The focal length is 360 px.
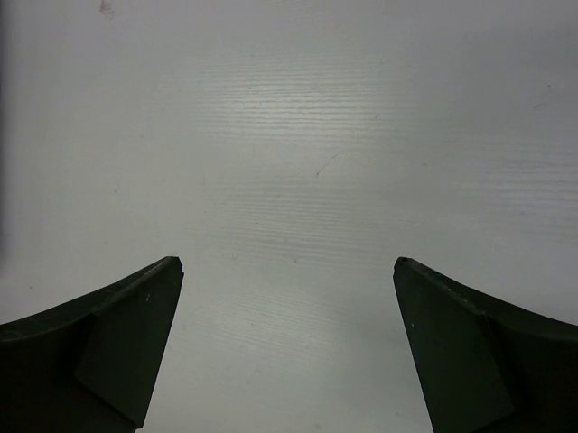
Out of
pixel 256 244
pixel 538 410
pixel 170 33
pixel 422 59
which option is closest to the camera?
pixel 538 410

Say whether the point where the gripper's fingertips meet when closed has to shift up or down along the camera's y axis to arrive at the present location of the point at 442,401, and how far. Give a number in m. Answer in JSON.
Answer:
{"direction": "down", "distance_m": 0.033}

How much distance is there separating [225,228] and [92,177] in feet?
0.531

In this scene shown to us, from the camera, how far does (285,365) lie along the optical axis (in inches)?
11.04

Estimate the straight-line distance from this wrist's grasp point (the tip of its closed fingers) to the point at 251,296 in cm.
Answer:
15.0

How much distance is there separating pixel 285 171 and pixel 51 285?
11.82 inches

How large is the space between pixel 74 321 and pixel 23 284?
0.413 meters

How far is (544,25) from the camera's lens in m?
0.208

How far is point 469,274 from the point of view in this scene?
0.228 meters

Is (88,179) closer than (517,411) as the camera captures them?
No

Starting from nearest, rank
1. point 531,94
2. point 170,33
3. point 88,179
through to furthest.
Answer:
point 531,94 < point 170,33 < point 88,179

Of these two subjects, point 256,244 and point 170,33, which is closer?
point 256,244

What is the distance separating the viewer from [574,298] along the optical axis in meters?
0.207

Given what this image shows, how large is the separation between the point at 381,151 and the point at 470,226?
0.249 feet

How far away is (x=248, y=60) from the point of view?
0.283 meters

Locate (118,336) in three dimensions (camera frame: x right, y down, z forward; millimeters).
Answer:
(-46, 33, 97)

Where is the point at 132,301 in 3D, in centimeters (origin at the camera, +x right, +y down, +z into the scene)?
(-4.6, 2.6, 10.5)

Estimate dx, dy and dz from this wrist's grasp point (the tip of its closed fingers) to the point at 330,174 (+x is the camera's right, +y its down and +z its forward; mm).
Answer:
(33, -50, 112)

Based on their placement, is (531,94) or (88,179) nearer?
(531,94)

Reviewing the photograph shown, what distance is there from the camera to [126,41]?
1.084 ft

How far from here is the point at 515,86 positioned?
214mm

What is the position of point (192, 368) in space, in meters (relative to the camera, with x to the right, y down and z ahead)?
(-0.083, 0.137, 0.315)

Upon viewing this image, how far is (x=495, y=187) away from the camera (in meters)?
0.221

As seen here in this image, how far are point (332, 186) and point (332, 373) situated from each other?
140 millimetres

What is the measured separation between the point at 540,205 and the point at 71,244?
41.0 centimetres

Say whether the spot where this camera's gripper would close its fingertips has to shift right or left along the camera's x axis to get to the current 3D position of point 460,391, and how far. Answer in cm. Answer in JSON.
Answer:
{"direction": "right", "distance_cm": 4.5}

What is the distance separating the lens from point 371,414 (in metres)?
0.255
